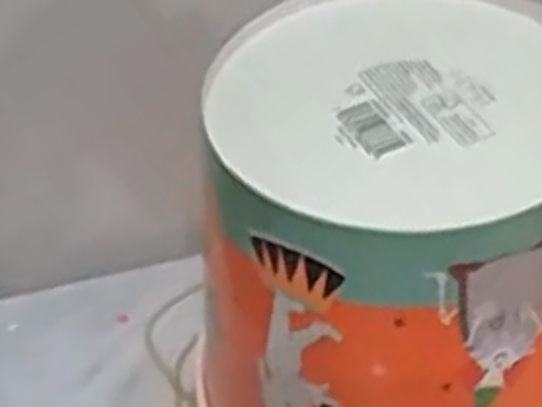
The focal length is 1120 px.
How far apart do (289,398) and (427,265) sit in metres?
0.076

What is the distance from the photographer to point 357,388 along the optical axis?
0.348m

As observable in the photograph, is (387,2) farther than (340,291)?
Yes

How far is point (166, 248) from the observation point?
531 mm

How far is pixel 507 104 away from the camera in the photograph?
1.164ft

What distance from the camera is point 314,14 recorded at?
389 mm

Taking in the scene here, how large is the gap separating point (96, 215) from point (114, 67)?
7.9cm

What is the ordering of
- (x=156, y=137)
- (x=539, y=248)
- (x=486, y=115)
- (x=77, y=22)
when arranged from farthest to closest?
(x=156, y=137), (x=77, y=22), (x=486, y=115), (x=539, y=248)

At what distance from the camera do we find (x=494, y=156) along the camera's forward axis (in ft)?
1.129

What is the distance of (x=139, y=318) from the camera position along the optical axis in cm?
50.0

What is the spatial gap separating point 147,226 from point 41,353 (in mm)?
77

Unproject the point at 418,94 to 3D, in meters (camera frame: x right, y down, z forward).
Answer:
(0.048, -0.036, 0.365)

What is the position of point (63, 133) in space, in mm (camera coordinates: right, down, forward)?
(-88, -30, 488)

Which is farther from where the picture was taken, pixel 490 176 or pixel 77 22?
pixel 77 22

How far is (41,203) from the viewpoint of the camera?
50.9cm

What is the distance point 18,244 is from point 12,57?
9.8cm

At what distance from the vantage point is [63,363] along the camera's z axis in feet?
1.584

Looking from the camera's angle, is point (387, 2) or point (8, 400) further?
point (8, 400)

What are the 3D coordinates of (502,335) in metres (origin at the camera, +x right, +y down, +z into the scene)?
(0.070, 0.040, 0.333)

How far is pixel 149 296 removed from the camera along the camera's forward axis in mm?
508

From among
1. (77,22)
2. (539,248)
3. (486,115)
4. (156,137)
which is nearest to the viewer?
(539,248)

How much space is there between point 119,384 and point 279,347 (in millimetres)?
138

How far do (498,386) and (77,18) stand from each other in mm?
224
